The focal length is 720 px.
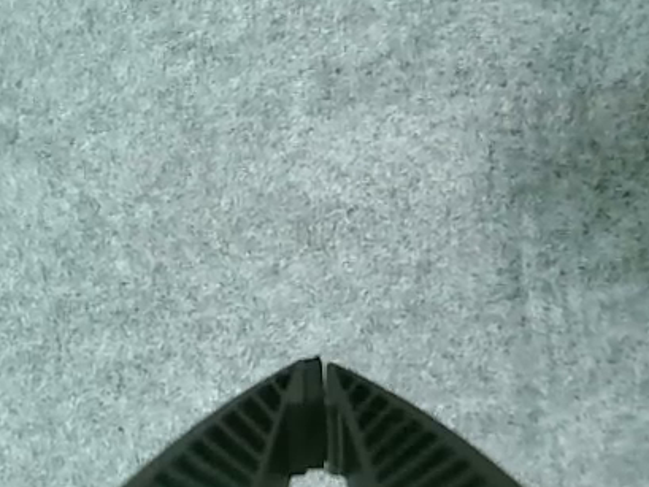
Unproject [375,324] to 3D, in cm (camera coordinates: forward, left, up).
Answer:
(21.2, -1.5, -2.4)

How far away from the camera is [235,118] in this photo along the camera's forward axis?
0.719 ft

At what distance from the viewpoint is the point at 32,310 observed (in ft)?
0.804

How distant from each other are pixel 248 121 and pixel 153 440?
0.108 metres

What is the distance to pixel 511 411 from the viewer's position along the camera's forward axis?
19.9cm

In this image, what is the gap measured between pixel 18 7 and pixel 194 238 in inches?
3.60

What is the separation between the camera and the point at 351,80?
8.18 inches

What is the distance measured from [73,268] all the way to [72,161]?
35 millimetres

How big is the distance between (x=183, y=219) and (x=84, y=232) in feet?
0.114

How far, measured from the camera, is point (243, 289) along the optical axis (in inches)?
8.86

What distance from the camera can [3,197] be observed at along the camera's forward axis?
0.799ft

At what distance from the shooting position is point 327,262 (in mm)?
217

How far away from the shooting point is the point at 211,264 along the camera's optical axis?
22.7 centimetres

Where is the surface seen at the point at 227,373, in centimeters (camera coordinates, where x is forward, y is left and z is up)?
(22.8, 3.0, -4.1)

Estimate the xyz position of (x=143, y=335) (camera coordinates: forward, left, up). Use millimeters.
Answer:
(236, 58, -30)

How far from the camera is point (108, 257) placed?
0.236 metres

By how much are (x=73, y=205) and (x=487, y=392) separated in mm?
142
